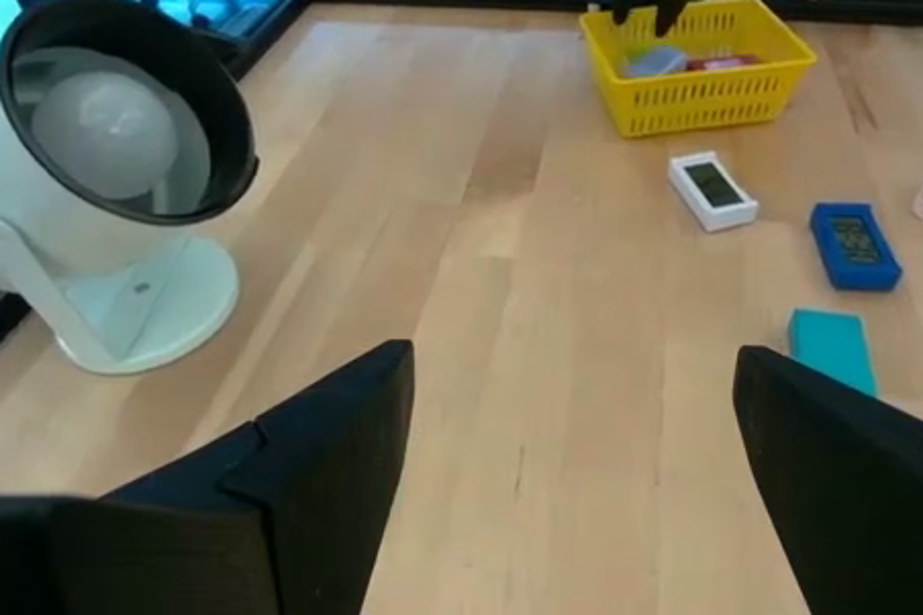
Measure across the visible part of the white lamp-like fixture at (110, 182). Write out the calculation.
Physical size ≈ 14.5 cm
Edge pixels: (21, 294), (213, 55)
Size in the image = √((213 − 21)² + (294 − 55)²) = 307 px
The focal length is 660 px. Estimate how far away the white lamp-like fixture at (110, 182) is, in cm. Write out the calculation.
Depth = focal length × physical size ÷ size in the image = 660 × 14.5 ÷ 307 = 31.2 cm
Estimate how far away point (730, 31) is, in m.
0.56
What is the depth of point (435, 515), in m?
0.30
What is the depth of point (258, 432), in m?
0.07
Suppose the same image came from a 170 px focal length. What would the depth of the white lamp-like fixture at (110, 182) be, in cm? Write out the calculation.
Depth = focal length × physical size ÷ size in the image = 170 × 14.5 ÷ 307 = 8.0 cm
